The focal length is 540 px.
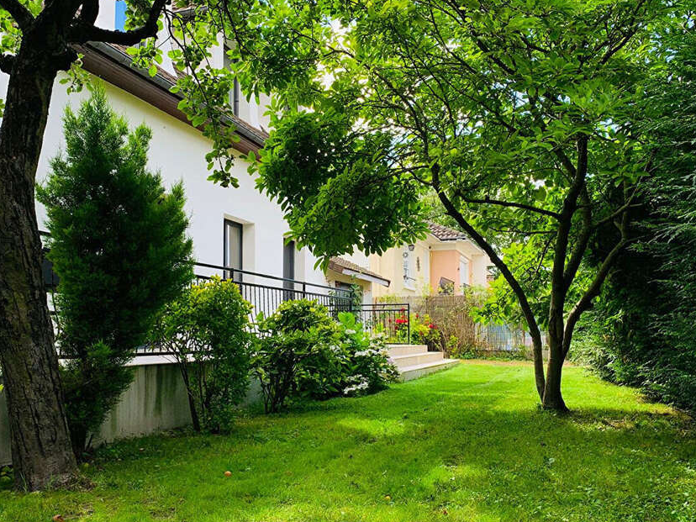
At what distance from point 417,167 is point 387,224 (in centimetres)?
93

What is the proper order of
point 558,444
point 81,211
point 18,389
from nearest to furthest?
1. point 18,389
2. point 81,211
3. point 558,444

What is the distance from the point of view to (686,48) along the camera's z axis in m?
4.40

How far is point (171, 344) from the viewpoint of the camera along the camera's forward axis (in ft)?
20.3

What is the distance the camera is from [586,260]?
27.4 ft

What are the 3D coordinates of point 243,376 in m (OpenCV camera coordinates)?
(-1.27, 1.40, 6.46)

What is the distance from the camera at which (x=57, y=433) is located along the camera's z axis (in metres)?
3.99

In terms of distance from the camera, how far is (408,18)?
536 centimetres

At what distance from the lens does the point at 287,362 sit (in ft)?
26.5

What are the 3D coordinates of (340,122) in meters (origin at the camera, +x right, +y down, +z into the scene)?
(-0.11, -1.76, 6.94)

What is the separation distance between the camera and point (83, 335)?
4691 mm

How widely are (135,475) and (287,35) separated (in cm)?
499

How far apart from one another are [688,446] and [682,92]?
10.9 feet

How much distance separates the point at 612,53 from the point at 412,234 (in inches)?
129

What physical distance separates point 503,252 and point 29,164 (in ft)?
23.7

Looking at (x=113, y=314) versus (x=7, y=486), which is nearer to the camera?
(x=7, y=486)

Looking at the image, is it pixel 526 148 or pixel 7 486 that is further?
pixel 526 148

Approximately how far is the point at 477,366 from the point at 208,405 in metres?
11.8

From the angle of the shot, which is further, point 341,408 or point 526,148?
point 341,408

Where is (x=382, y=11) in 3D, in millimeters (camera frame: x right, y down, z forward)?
(339, -2535, 5596)

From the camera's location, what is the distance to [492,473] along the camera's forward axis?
15.2 ft

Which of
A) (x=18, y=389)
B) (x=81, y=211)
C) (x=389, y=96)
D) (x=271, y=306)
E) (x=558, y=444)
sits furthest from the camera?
(x=271, y=306)

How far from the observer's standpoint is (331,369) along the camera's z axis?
8.47 metres
